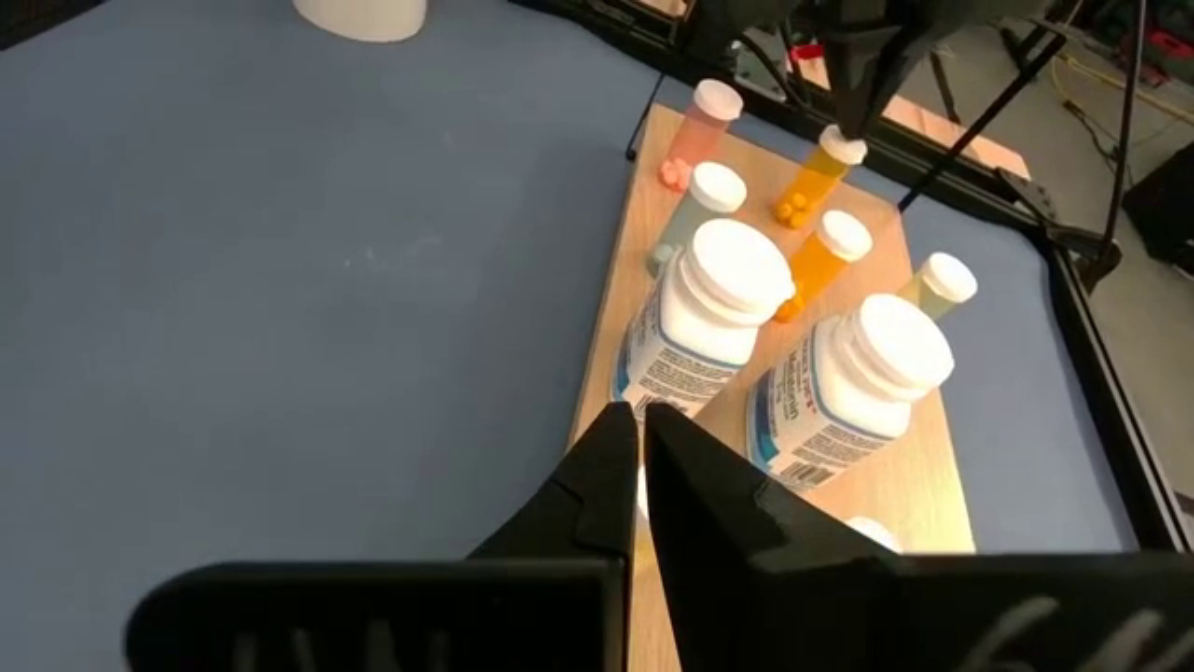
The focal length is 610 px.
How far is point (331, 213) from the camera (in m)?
0.33
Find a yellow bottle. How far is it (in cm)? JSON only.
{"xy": [840, 152], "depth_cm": 33.0}
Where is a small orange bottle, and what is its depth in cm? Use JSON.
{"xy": [715, 109], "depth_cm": 31.9}
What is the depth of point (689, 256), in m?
0.21
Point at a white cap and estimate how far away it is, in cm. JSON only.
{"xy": [719, 187], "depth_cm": 27.2}
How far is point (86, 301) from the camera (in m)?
0.26
